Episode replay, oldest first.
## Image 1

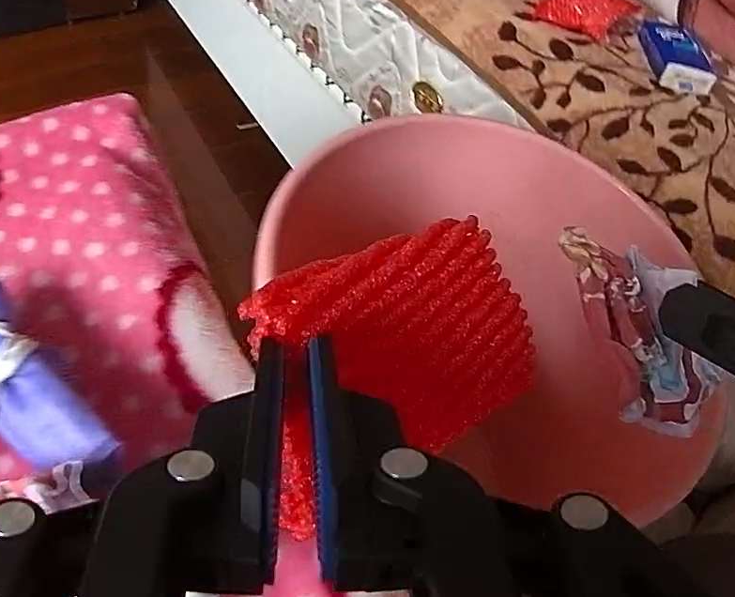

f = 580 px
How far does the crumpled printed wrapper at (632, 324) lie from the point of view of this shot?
It's roughly 19.1cm from the lens.
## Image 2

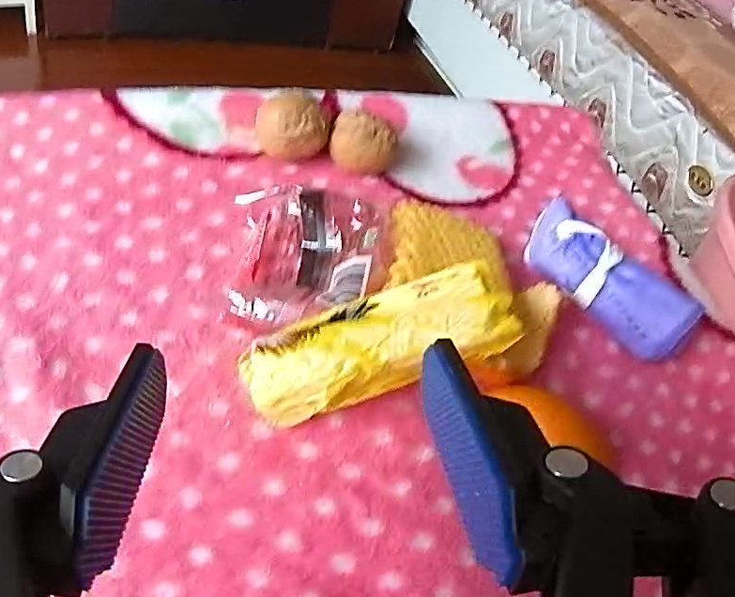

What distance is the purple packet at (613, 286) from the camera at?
It's roughly 25.8cm from the lens.
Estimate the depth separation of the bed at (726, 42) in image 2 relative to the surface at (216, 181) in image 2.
Roughly 40.1cm.
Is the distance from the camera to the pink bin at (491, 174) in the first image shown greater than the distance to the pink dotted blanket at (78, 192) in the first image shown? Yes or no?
yes
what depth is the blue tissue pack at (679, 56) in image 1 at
Looks like 41.3cm.
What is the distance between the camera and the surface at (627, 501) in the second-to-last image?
About 20.1cm from the camera.
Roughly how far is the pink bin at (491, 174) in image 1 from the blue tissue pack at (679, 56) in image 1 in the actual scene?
Around 25.2cm, point to point.
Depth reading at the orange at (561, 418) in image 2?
Around 20.9cm.
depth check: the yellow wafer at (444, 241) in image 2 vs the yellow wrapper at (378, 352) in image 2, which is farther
That would be the yellow wafer.
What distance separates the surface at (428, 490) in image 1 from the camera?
I'd say 8.0cm.
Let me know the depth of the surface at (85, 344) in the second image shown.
Depth: 19.8cm.
